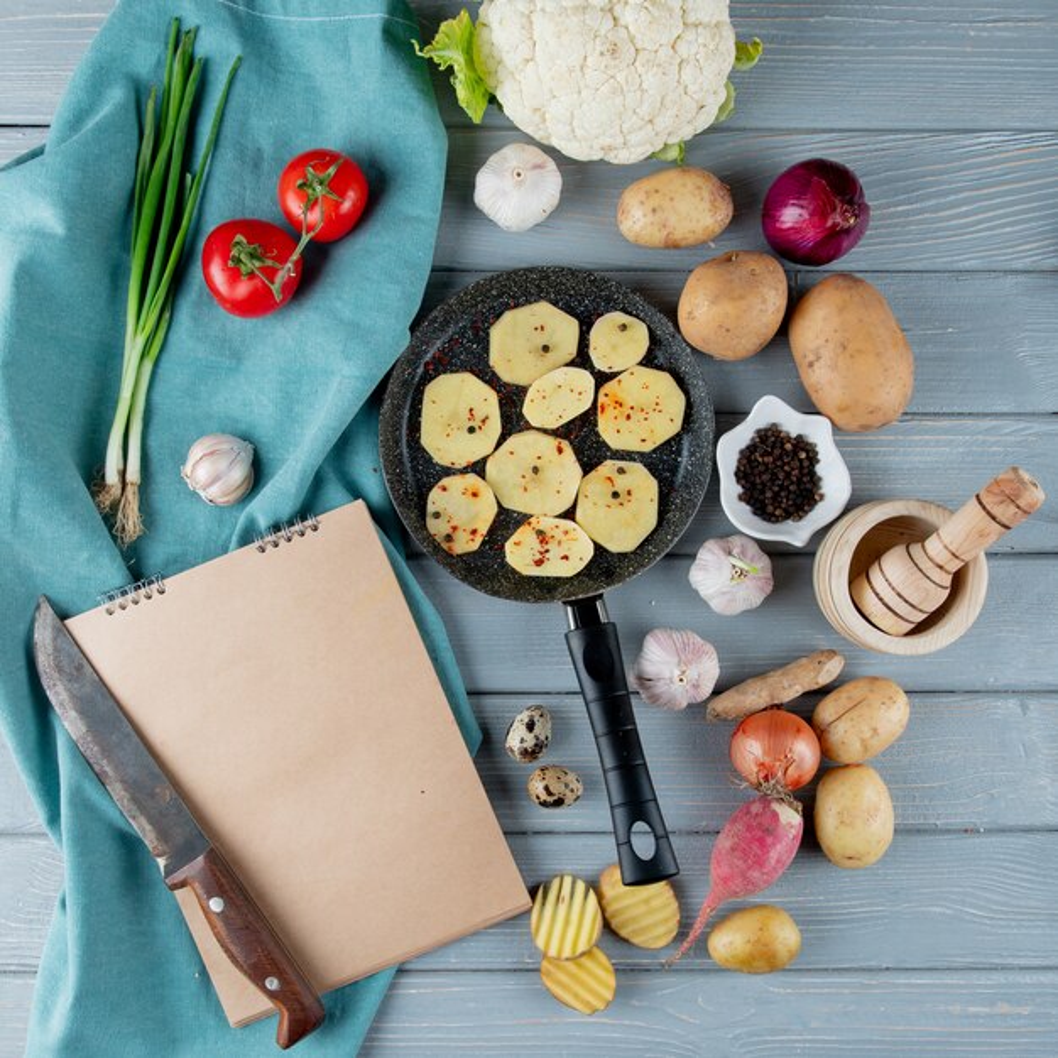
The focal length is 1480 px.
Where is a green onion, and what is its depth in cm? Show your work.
Pixel: (158, 262)
Opposite edges: (117, 536), (193, 29)
Apparent size = √((193 − 117)² + (536 − 29)²) = 513 px
True size ≈ 33.4 cm
Depth = focal length × true size ÷ apparent size = 1480 × 33.4 ÷ 513 = 96.4 cm
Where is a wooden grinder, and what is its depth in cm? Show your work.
Pixel: (942, 555)
Opposite edges: (866, 617), (1033, 479)
Apparent size = √((1033 − 866)² + (617 − 479)²) = 217 px
True size ≈ 13.3 cm
Depth = focal length × true size ÷ apparent size = 1480 × 13.3 ÷ 217 = 90.7 cm
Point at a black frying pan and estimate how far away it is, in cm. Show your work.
Pixel: (604, 572)
Opposite edges: (502, 272), (659, 876)
Apparent size = √((659 − 502)² + (876 − 272)²) = 624 px
True size ≈ 41.0 cm
Depth = focal length × true size ÷ apparent size = 1480 × 41.0 ÷ 624 = 97.2 cm
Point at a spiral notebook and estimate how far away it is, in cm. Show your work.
Pixel: (310, 751)
Opposite edges: (208, 563), (416, 954)
Apparent size = √((416 − 208)² + (954 − 563)²) = 443 px
True size ≈ 28.6 cm
Depth = focal length × true size ÷ apparent size = 1480 × 28.6 ÷ 443 = 95.5 cm
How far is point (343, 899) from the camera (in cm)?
96.0
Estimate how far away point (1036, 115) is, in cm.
100.3
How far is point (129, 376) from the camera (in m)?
0.96
